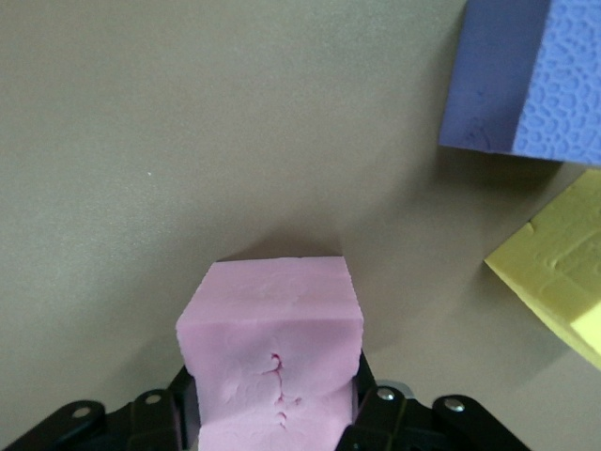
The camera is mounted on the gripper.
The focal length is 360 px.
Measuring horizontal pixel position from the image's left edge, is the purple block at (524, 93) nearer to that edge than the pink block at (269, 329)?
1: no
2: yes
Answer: 1
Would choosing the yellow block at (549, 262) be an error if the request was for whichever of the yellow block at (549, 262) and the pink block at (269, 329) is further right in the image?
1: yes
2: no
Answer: 2
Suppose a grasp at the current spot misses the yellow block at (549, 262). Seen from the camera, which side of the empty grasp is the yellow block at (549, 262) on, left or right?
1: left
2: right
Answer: 2
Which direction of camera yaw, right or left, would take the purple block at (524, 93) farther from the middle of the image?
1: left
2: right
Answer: 1
